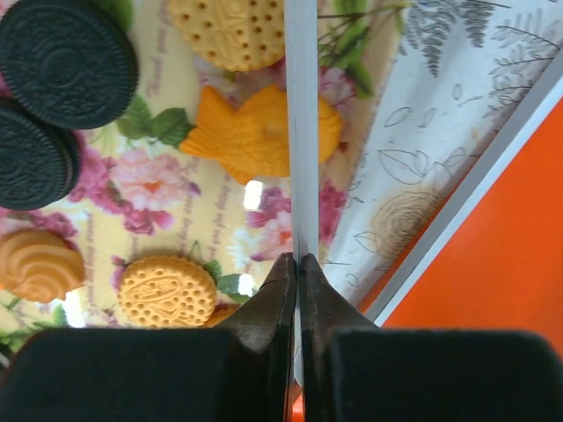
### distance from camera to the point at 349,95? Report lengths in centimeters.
approximately 15.2 cm

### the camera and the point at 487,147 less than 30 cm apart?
yes

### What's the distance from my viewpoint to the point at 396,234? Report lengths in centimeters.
approximately 19.1 cm

